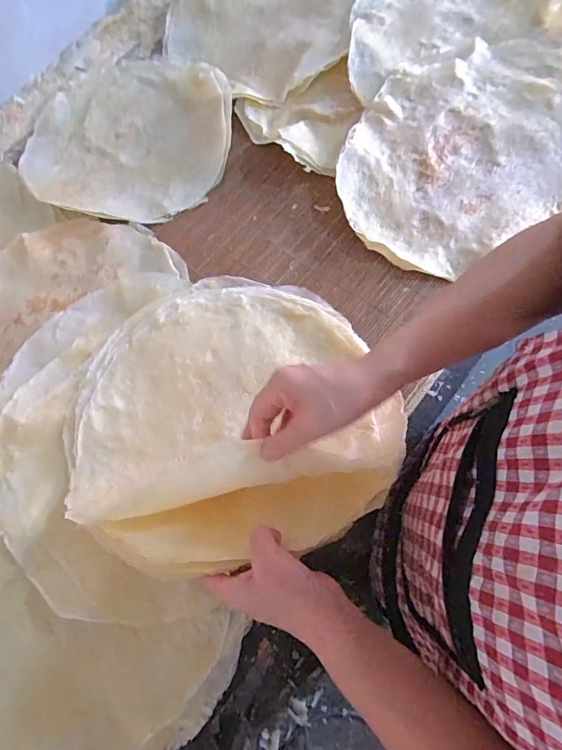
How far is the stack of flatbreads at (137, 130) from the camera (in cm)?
65.9
